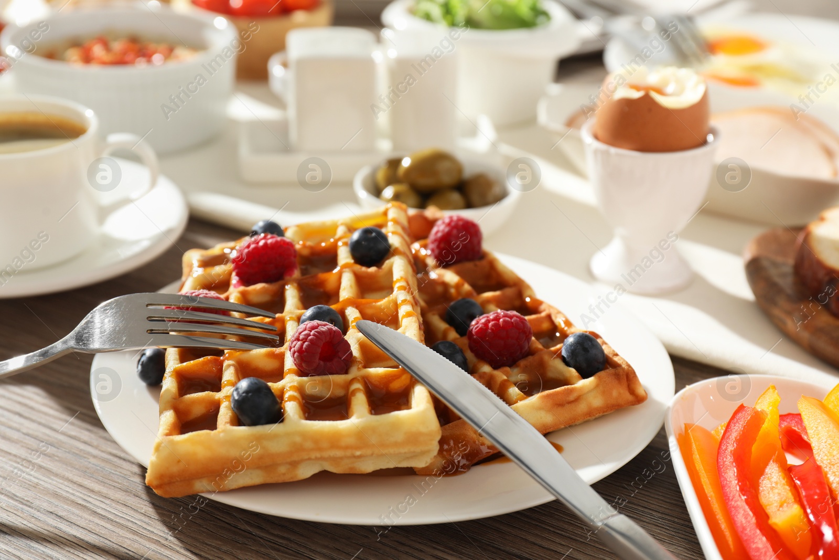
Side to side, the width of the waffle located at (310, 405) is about 11.0 centimetres.
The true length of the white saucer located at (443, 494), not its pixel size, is 19.8 centimetres.
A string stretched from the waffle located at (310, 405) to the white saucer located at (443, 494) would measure 6.3 centimetres.
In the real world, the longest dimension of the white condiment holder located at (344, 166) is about 14.8 centimetres.
